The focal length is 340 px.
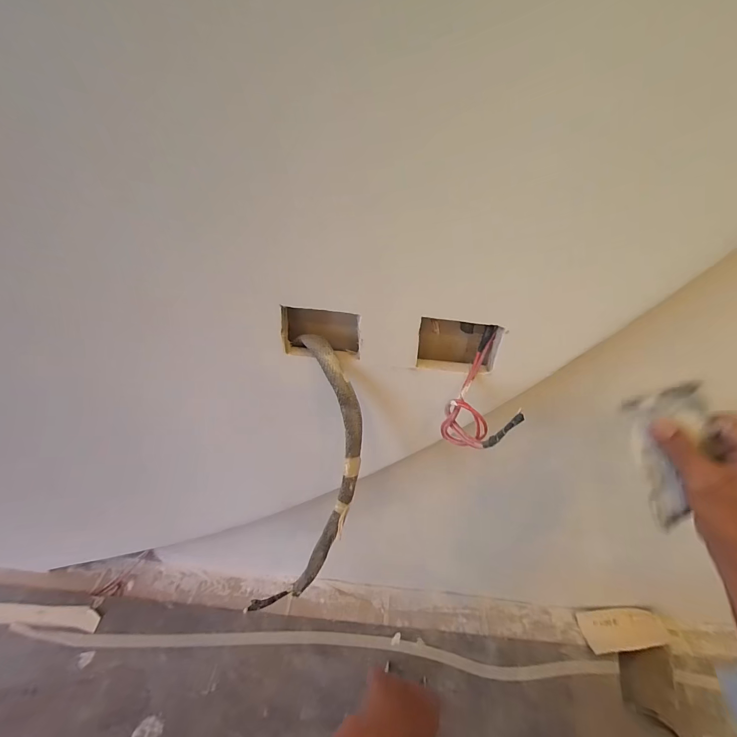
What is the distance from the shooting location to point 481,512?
22.56 inches

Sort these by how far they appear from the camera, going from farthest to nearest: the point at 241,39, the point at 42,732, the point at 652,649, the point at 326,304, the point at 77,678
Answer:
the point at 652,649
the point at 77,678
the point at 42,732
the point at 326,304
the point at 241,39

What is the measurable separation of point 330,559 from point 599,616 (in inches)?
22.79

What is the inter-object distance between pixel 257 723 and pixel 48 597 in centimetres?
48.5

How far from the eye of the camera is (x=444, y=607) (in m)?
0.72

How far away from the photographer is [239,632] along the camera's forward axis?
2.186 ft

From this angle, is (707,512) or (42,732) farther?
(42,732)

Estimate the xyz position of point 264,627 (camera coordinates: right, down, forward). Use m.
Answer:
(-0.207, 0.518, 0.681)

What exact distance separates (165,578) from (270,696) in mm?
327

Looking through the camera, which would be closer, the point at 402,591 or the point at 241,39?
the point at 241,39

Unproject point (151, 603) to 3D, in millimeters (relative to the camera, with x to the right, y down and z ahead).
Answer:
(-444, 479, 696)

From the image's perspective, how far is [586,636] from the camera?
2.261 ft

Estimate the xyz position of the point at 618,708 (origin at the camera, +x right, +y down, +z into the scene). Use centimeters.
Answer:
(44.3, 60.4, 60.5)

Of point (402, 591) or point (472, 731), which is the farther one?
point (402, 591)

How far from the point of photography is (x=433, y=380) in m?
0.40

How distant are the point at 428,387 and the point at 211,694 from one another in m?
0.67

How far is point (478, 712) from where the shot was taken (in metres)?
0.59

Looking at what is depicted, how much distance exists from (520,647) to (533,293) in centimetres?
68.3

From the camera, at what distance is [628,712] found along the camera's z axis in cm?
60.1

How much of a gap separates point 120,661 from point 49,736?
0.361ft

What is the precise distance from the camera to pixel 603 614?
28.13 inches

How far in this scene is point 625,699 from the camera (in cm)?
61.5

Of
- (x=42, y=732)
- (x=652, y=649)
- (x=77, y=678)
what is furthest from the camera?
(x=652, y=649)
